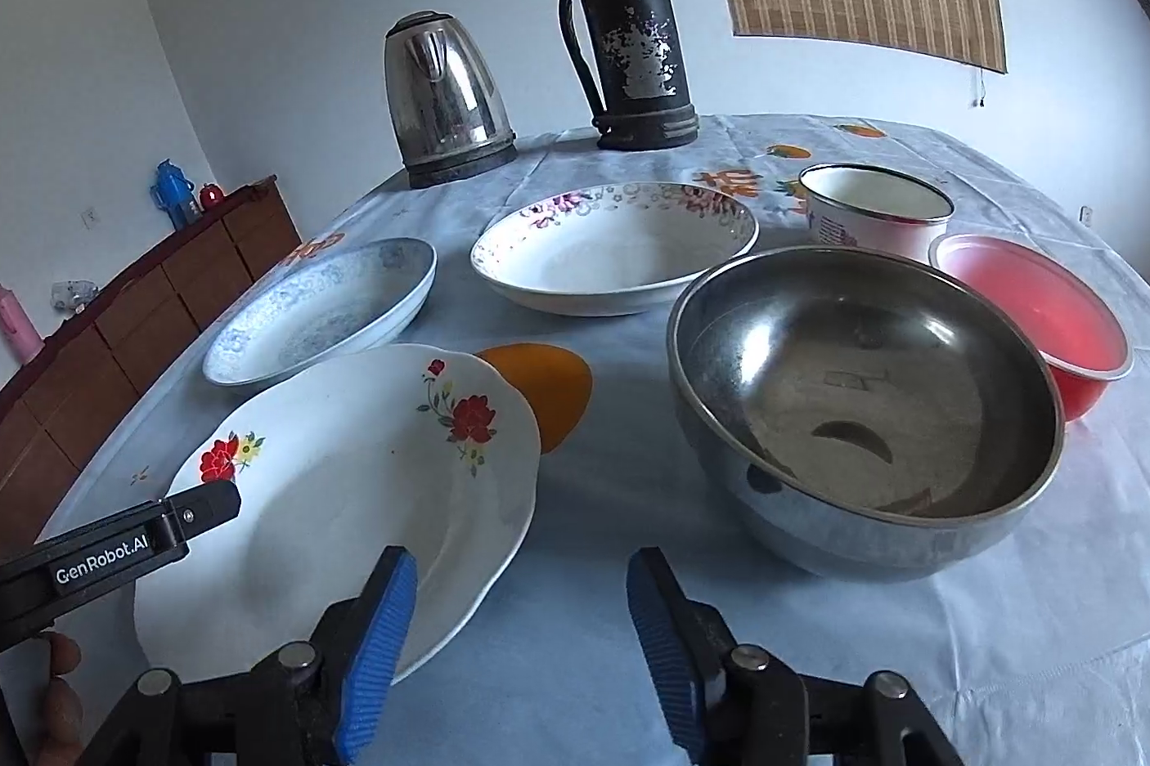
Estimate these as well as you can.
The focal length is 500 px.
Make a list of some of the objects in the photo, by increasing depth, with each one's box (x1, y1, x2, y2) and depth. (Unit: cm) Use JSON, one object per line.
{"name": "stainless steel bowl", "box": [667, 247, 1063, 580], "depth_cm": 14.7}
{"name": "white floral plate", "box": [135, 344, 541, 682], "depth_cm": 20.8}
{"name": "white shallow bowl", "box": [798, 164, 954, 263], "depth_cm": 25.5}
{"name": "white shallow bowl", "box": [470, 182, 758, 316], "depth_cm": 31.9}
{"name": "white shallow bowl", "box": [203, 238, 437, 386], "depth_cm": 35.8}
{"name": "silver electric kettle", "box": [384, 11, 516, 188], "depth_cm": 56.4}
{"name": "blue thermos", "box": [150, 159, 202, 230], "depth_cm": 184.6}

